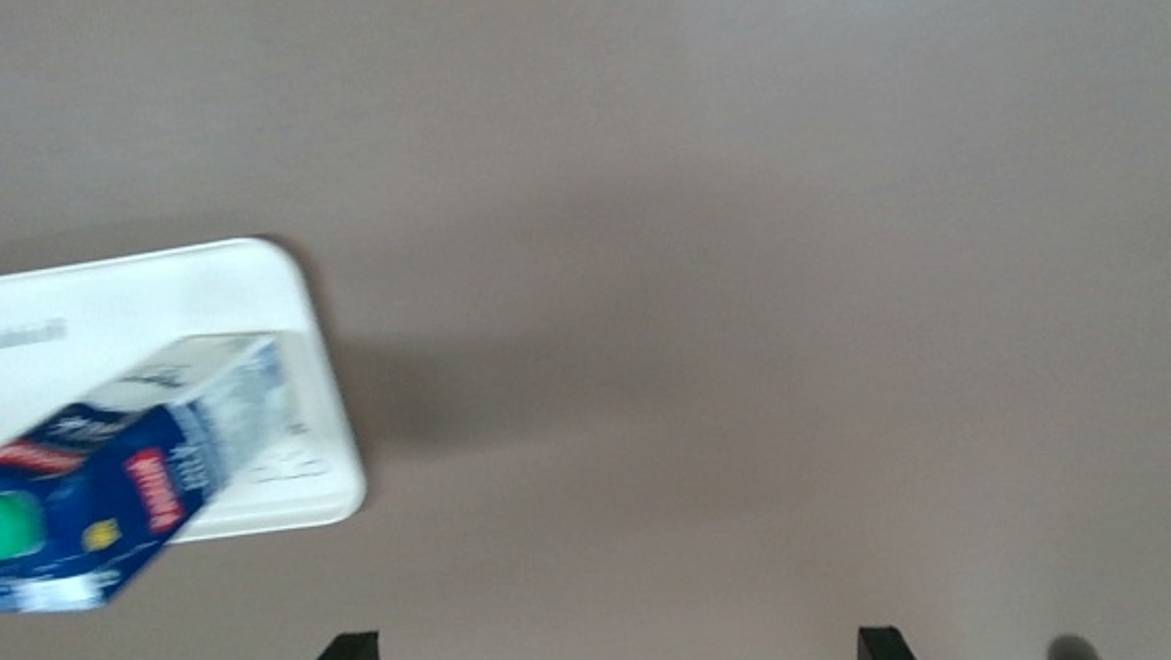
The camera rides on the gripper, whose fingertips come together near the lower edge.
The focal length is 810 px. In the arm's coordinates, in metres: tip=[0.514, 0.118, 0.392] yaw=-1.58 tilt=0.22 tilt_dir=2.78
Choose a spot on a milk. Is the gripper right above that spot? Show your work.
Milk: pixel (136, 473)
Going straight down, the gripper lands at: (695, 251)
Gap right in the image ≈ -0.290 m
Gap up in the image ≈ -0.087 m
Image right, in the arm's axes = (cos(yaw), sin(yaw)) = (cos(-1.58), sin(-1.58)) = (-0.009, -1.000)
Image up, in the arm's axes = (-sin(yaw), cos(yaw)) = (1.000, -0.009)
Move = gap right × image right + gap up × image up = -0.290 × (-0.009, -1.000) + (-0.087) × (1.000, -0.009) = (-0.084, 0.291) m
New position = tip + move = (0.514, 0.118) + (-0.084, 0.291) = (0.430, 0.409) m
Length of the move = √((-0.084)² + 0.291²) = 0.303 m
Lined up (within 0.02 m)? 0.303 ≥ 0.02, so no
